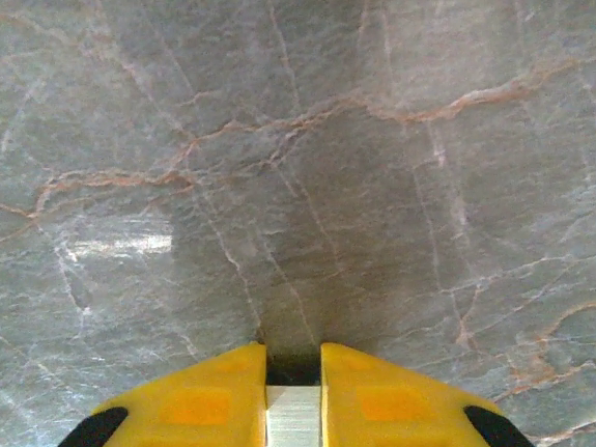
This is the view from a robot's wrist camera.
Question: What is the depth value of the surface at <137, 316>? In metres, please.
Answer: 0.087 metres

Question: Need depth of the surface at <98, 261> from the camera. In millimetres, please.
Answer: 80 millimetres

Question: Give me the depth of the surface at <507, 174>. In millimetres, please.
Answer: 74 millimetres

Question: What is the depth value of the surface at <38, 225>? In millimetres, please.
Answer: 76 millimetres

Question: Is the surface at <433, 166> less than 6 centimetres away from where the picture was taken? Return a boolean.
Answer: False

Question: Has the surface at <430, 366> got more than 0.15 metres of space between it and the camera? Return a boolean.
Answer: False

